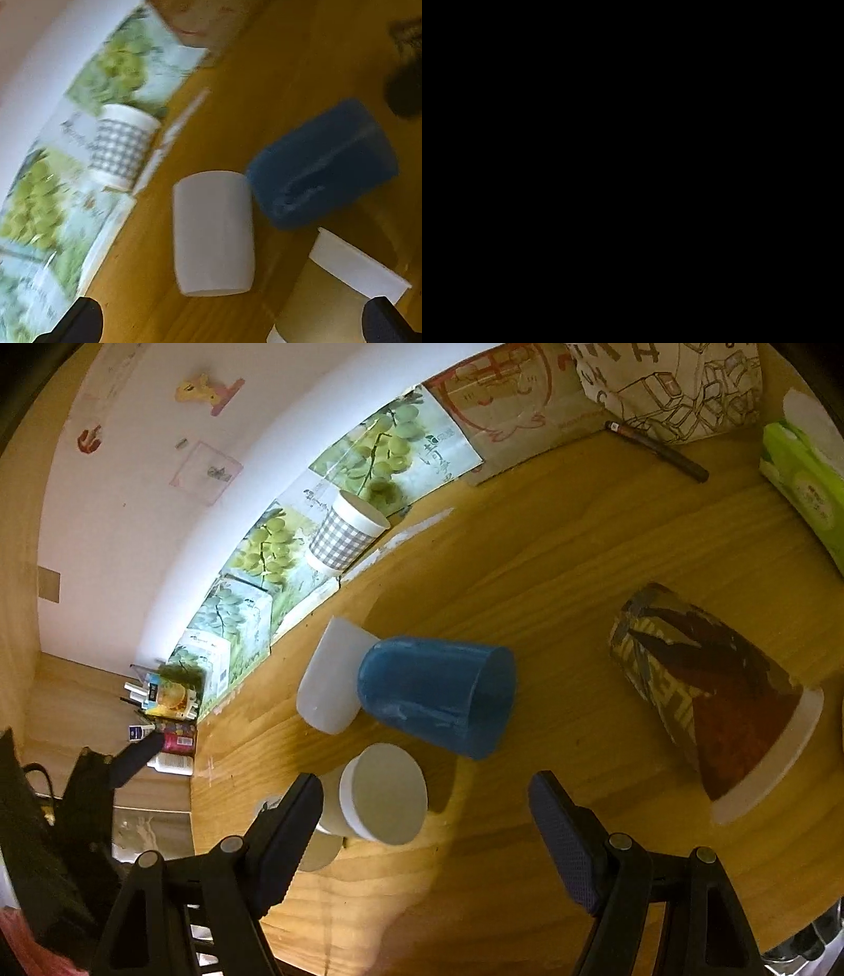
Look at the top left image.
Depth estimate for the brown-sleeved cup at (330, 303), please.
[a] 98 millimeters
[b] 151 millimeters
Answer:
[b] 151 millimeters
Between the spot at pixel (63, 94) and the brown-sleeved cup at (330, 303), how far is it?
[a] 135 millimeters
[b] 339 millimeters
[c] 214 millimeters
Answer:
[b] 339 millimeters
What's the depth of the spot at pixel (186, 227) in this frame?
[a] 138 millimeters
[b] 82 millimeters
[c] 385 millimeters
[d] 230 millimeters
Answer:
[d] 230 millimeters
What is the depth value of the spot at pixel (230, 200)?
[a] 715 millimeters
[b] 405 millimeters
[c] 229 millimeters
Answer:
[c] 229 millimeters
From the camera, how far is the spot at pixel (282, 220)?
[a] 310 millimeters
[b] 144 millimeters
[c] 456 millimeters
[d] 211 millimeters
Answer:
[d] 211 millimeters
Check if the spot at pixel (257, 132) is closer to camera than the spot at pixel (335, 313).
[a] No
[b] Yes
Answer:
[a] No
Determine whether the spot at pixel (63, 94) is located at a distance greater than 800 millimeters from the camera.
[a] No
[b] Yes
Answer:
[a] No
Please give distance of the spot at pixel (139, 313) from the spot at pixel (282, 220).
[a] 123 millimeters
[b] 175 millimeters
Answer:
[b] 175 millimeters
